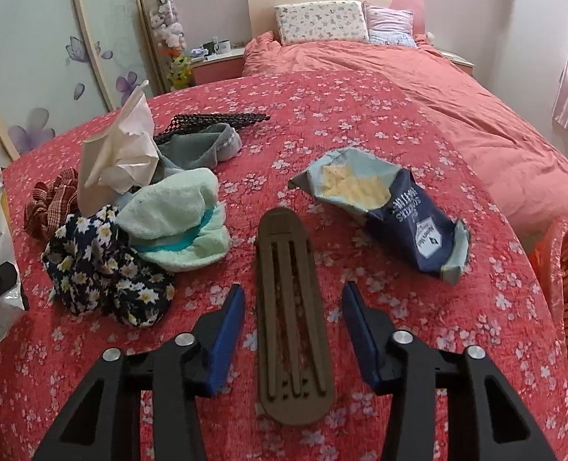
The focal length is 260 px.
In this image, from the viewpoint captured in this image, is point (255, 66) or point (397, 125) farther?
point (255, 66)

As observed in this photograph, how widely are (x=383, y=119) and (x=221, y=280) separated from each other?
221 millimetres

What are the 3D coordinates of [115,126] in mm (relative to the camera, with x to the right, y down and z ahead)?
(-94, -57, 111)

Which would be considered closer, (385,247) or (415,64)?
(385,247)

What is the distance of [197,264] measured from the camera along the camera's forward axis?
5.03 inches

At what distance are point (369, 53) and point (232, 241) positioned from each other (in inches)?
65.92

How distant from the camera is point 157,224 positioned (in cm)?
11.8

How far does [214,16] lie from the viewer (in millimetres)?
1442

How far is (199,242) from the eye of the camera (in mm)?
135

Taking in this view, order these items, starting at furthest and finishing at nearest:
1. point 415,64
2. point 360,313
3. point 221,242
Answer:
point 415,64, point 221,242, point 360,313

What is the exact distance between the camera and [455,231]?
11.5cm

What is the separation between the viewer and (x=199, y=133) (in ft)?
0.674

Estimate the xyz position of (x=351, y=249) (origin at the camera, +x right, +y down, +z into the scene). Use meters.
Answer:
(0.038, 0.011, 0.143)

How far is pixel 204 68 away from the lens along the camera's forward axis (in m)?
1.529

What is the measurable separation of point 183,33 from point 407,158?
7.298ft

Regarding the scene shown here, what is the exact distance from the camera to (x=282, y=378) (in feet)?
0.276

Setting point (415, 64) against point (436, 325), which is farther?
point (415, 64)

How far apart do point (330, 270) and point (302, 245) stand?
0.97 inches

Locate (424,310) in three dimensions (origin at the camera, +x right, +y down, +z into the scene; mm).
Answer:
(73, 42, 116)

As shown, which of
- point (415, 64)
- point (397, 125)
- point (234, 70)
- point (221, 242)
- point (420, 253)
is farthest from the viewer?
point (234, 70)

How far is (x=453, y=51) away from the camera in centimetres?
166.4

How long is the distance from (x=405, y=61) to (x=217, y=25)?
1.452 m

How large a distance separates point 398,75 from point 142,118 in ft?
4.327
